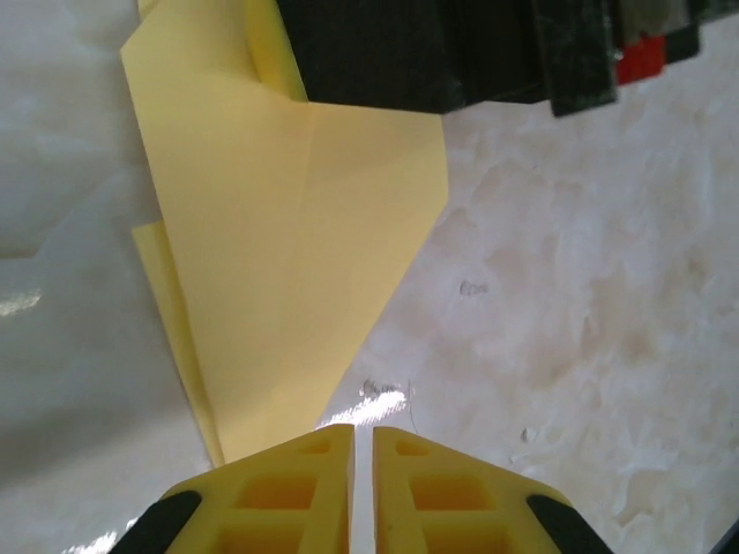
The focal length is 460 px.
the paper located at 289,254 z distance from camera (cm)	13.8
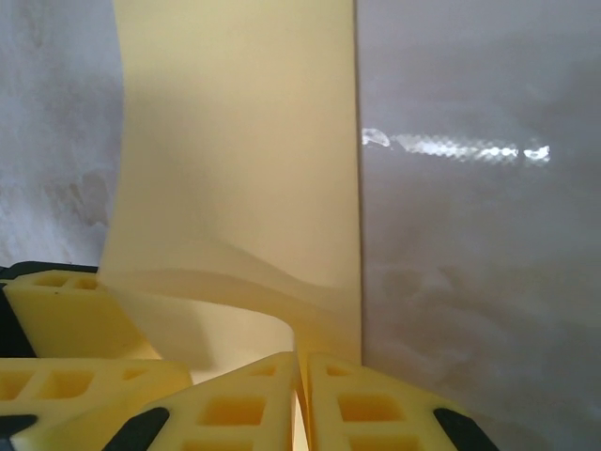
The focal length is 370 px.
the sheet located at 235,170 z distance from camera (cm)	10.8
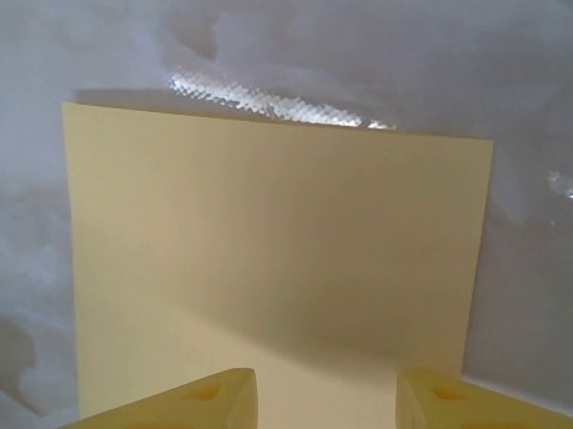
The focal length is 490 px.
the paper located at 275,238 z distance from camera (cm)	10.8
